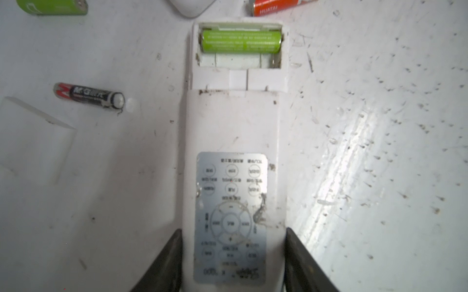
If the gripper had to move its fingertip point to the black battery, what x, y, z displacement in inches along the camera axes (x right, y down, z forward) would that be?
-3.5, -3.1, 0.3
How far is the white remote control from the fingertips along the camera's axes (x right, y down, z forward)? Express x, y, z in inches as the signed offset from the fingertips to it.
0.0, -2.4, -0.4
